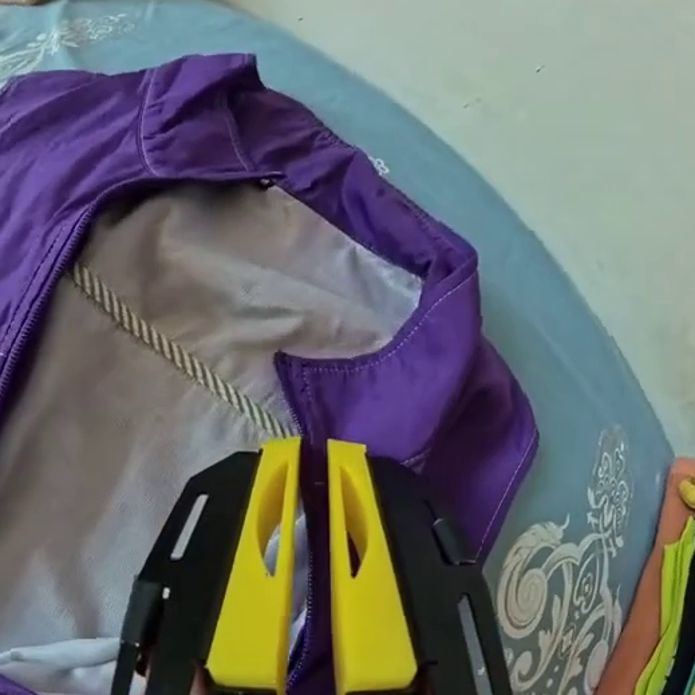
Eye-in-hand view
**Question:** Is the point at column 291, row 340 nearer the camera than the point at column 145, row 469 is? Write 1 for yes and 0 for no.
**Answer:** 0

**Question:** Which is nearest the camera out of the point at column 510, row 324 and the point at column 166, row 188?
**Answer:** The point at column 166, row 188

**Question:** Need depth of the point at column 180, row 178 from the camera. (Unit: centimeters) A rough figure will do.
**Answer:** About 18 centimetres

